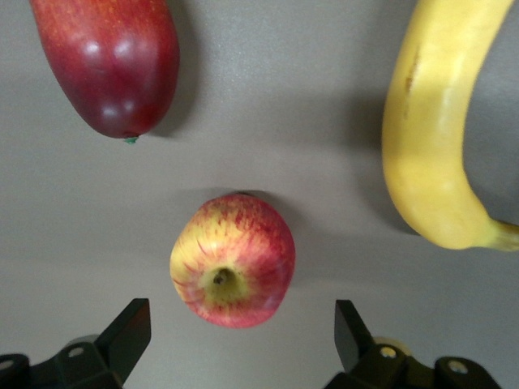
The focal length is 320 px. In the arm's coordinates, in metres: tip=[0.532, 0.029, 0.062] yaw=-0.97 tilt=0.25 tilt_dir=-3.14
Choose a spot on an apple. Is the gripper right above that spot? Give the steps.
Apple: pixel (233, 259)
Where the gripper would land: (244, 309)
Error right in the picture: about -0.005 m
Error up in the picture: about 0.029 m
Picture right, in the arm's axes = (cos(yaw), sin(yaw)) = (cos(-0.97), sin(-0.97)) = (0.565, -0.825)
Picture up, in the arm's axes = (-sin(yaw), cos(yaw)) = (0.825, 0.565)
Move = error right * picture right + error up * picture up = -0.005 * (0.565, -0.825) + 0.029 * (0.825, 0.565) = (0.021, 0.021) m
Target = tip + move = (0.532, 0.029) + (0.021, 0.021) = (0.553, 0.050) m
Distance to move = sqrt(0.021^2 + 0.021^2) = 0.030 m
Lined up (within 0.02 m)? 0.030 >= 0.02, so no
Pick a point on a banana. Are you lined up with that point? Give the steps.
Banana: pixel (451, 34)
Where the gripper would land: (244, 309)
Error right in the picture: about 0.094 m
Error up in the picture: about 0.136 m
Picture right, in the arm's axes = (cos(yaw), sin(yaw)) = (cos(-0.97), sin(-0.97)) = (0.565, -0.825)
Picture up, in the arm's axes = (-sin(yaw), cos(yaw)) = (0.825, 0.565)
Move = error right * picture right + error up * picture up = 0.094 * (0.565, -0.825) + 0.136 * (0.825, 0.565) = (0.165, -0.001) m
Target = tip + move = (0.532, 0.029) + (0.165, -0.001) = (0.697, 0.028) m
Distance to move = sqrt(0.165^2 + (-0.001)^2) = 0.165 m
Lined up (within 0.02 m)? 0.165 >= 0.02, so no
